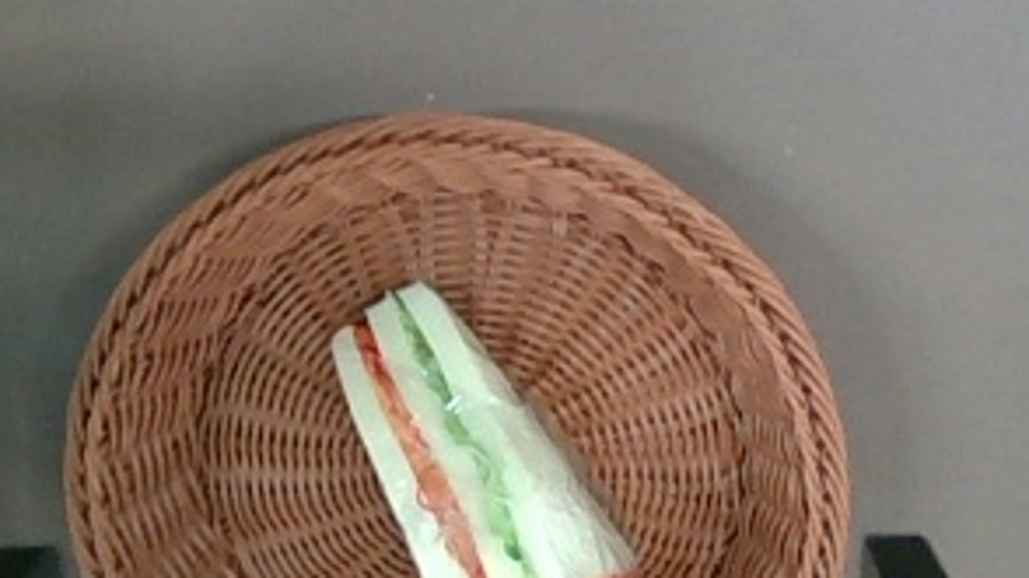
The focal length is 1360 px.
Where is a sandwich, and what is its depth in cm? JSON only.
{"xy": [481, 485], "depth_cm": 47.1}
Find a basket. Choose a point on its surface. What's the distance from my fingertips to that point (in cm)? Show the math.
Where the fingertips would meet: pixel (539, 541), depth ~ 16.3 cm
Basket: pixel (211, 457), depth ~ 54.2 cm
Forward = object depth - fingertip depth = 54.2 - 16.3 = 37.9 cm
Right of the fingertips ~ -15.9 cm
Down from the fingertips ~ 8.8 cm
Total distance = sqrt(forward**2 + right**2 + down**2) = sqrt(37.9**2 + (-15.9)**2 + 8.8**2) = 42.0 cm
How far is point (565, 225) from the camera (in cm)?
53.0
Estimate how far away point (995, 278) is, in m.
0.541
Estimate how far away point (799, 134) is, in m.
0.534
